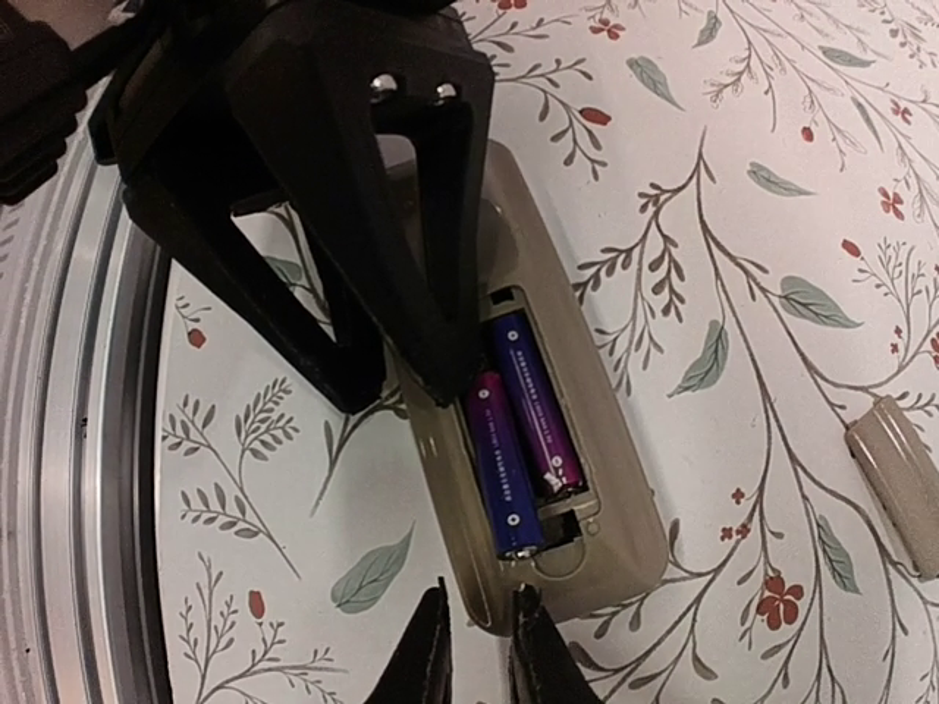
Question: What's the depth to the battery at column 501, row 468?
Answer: The camera is separated from the battery at column 501, row 468 by 10.1 cm.

